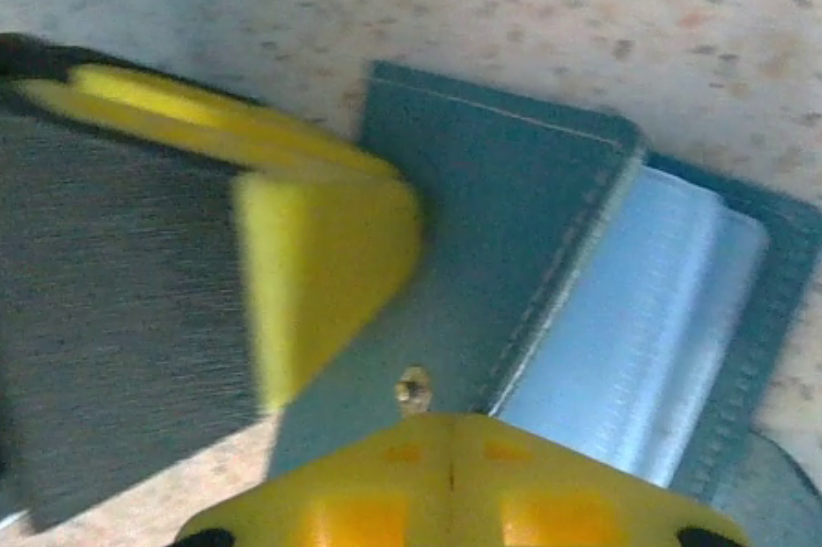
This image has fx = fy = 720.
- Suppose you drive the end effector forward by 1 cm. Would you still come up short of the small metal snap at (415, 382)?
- yep
